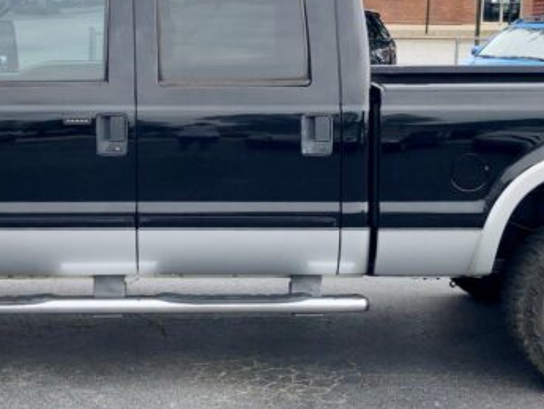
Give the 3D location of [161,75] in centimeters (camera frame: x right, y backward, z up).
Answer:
(-49, -489, 57)

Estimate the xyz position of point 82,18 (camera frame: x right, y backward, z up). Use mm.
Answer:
(-856, -4939, 841)

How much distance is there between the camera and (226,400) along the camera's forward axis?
16.6 feet

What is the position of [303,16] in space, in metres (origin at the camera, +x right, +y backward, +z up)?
(0.14, -4.98, 0.85)

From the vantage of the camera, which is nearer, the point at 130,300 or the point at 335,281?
the point at 130,300

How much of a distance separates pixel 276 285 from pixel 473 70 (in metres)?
1.78

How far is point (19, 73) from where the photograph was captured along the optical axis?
4897mm

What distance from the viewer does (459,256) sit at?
5111 mm

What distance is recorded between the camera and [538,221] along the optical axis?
5.48 metres

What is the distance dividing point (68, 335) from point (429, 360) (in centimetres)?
191

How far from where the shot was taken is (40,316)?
21.0 ft

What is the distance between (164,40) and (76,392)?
1660mm

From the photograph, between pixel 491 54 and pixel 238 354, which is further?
pixel 491 54

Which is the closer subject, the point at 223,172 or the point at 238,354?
the point at 223,172

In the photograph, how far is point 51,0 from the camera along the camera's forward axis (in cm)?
492

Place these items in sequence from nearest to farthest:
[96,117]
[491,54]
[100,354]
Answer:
[96,117], [100,354], [491,54]

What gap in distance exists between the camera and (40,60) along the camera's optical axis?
4910 millimetres

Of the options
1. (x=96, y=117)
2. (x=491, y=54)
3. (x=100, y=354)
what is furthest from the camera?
(x=491, y=54)

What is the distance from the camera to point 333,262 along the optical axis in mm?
5071

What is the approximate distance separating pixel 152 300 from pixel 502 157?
5.54 ft

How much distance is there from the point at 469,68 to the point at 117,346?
8.81 ft

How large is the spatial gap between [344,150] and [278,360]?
4.28ft

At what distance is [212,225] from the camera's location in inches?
195
